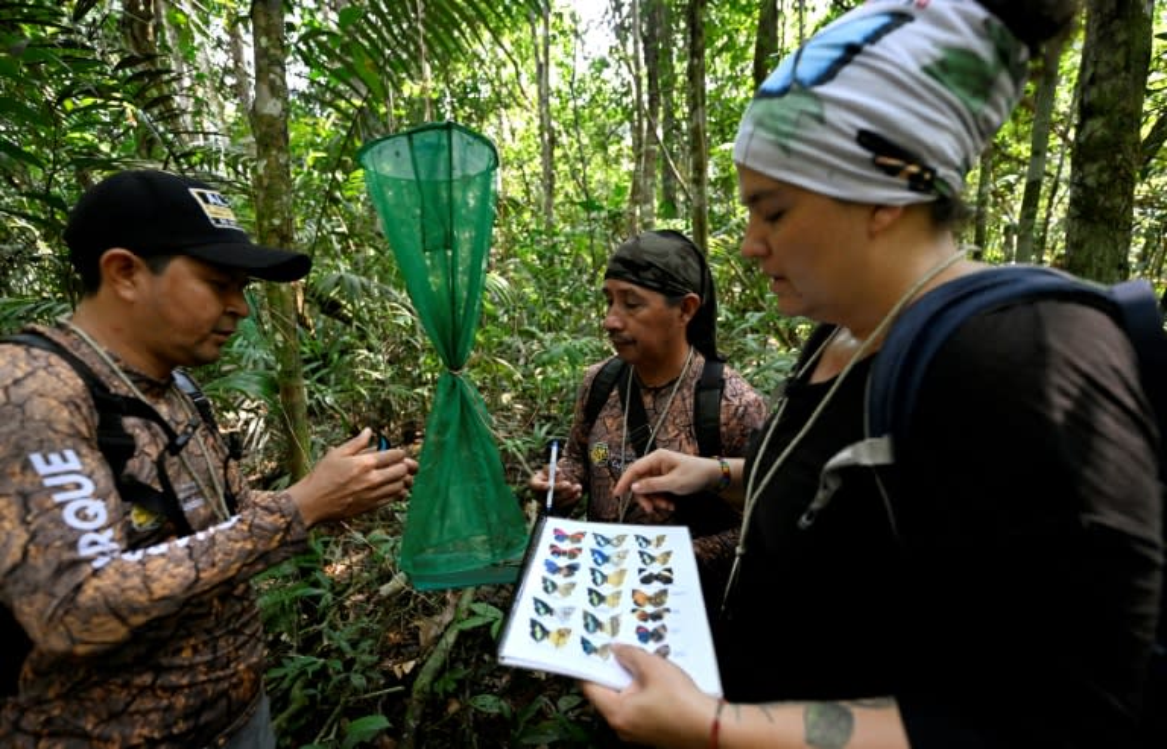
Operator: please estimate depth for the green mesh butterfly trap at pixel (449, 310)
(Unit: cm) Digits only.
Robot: 120.2
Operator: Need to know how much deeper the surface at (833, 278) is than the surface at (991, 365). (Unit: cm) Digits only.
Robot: 15.6
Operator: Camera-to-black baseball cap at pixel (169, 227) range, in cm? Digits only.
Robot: 90.8
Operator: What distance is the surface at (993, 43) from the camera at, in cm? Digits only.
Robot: 63.7
